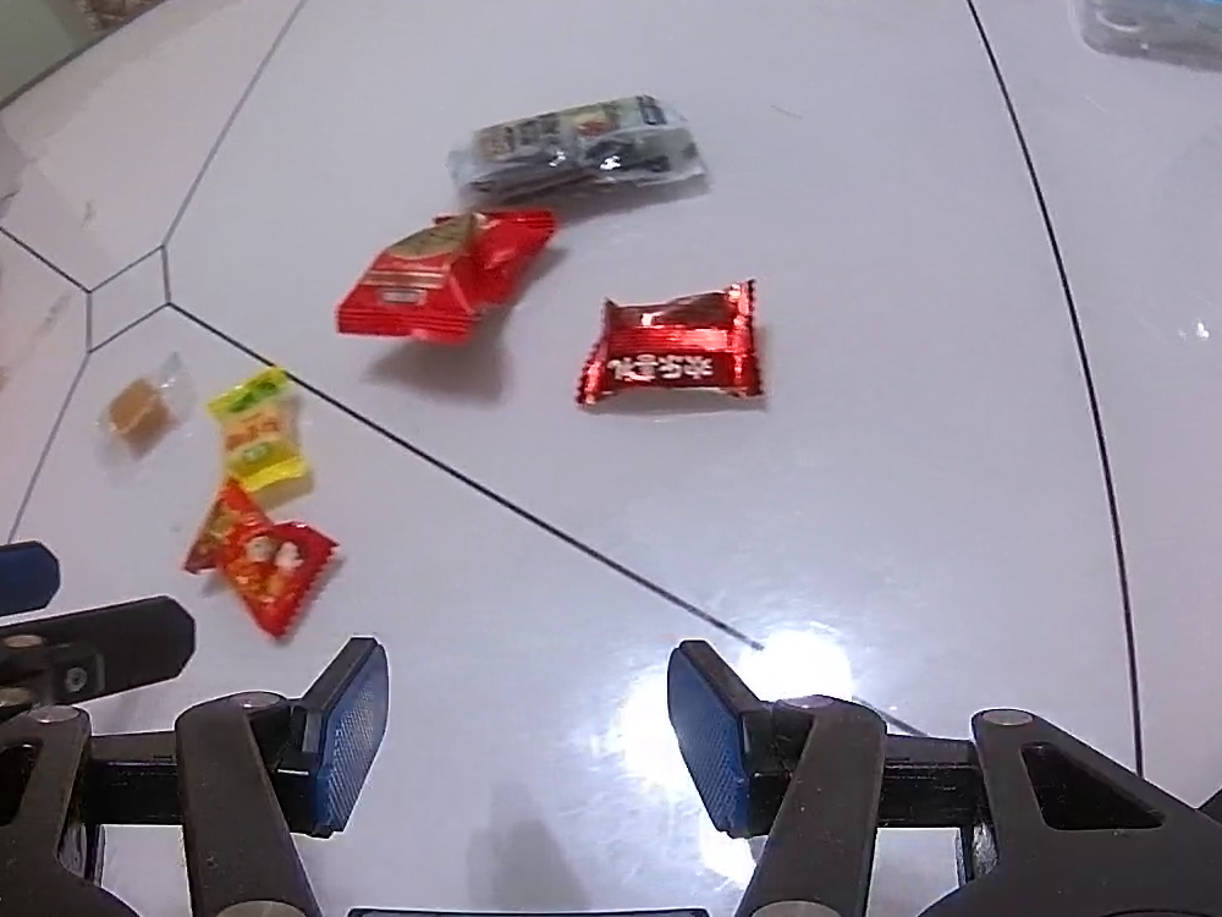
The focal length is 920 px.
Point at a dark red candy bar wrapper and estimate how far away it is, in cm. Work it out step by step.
Pixel: (688, 342)
Opposite edges: (595, 347), (754, 339)
Size in pixels = √((754 − 595)² + (347 − 339)²) = 159 px
True size ≈ 4.7 cm
Depth = focal length × true size / size in pixels = 920 × 4.7 / 159 = 27.2 cm
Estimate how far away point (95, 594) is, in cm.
29.9
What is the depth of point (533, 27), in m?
0.408
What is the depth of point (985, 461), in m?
0.225
